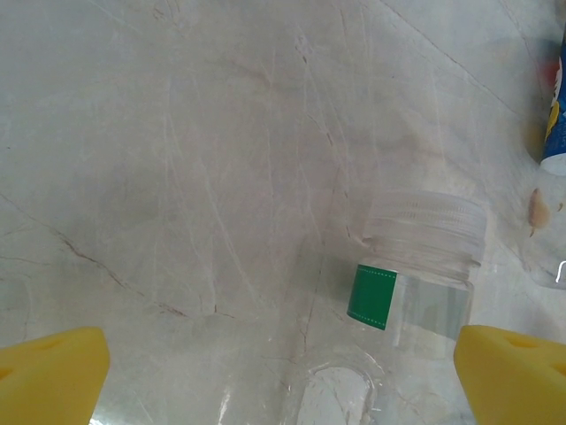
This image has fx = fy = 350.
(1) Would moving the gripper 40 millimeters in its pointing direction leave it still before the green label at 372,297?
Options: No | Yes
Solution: No
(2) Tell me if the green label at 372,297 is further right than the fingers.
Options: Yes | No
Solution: Yes
